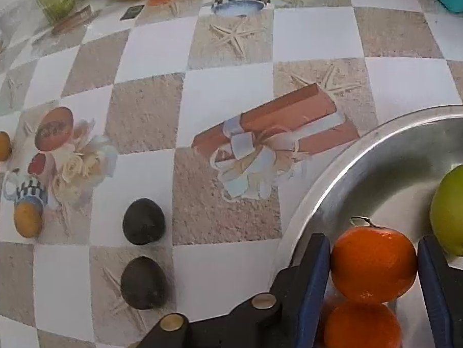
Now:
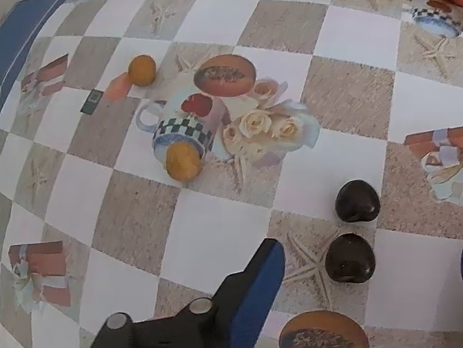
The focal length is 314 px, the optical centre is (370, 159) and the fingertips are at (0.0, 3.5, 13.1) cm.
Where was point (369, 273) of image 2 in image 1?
[160, 296]
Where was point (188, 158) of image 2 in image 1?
[26, 215]
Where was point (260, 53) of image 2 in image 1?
[76, 98]
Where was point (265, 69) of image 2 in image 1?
[79, 112]
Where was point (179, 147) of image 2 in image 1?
[19, 209]
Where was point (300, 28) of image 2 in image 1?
[106, 61]
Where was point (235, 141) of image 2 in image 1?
[60, 189]
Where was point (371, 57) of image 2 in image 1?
[164, 65]
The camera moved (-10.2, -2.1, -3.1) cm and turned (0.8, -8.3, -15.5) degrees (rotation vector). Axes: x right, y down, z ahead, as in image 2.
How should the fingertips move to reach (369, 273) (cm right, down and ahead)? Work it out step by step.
Match in image 1: (160, 296)
Lens distortion: too large to triangulate
Depth by eye ≈ 16.4 cm
Right of the camera ≈ 0.0 cm
Down from the camera ≈ 6.2 cm
Offset = (right, down, depth) - fingertips = (0.0, 6.2, 16.4) - (0.0, 3.5, 13.1) = (0.0, 2.7, 3.3) cm
If I closed now, would that point be between the fingertips? no
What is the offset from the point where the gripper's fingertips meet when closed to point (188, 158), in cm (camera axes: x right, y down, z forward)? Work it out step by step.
Match in image 1: (26, 215)
Lens distortion: too large to triangulate
Depth by eye ≈ 17.1 cm
Right of the camera ≈ -11.2 cm
Down from the camera ≈ -0.1 cm
Offset = (right, down, depth) - fingertips = (-11.2, -0.1, 17.1) - (0.0, 3.5, 13.1) = (-11.2, -3.6, 4.0) cm
If I closed now, would that point be between the fingertips? no
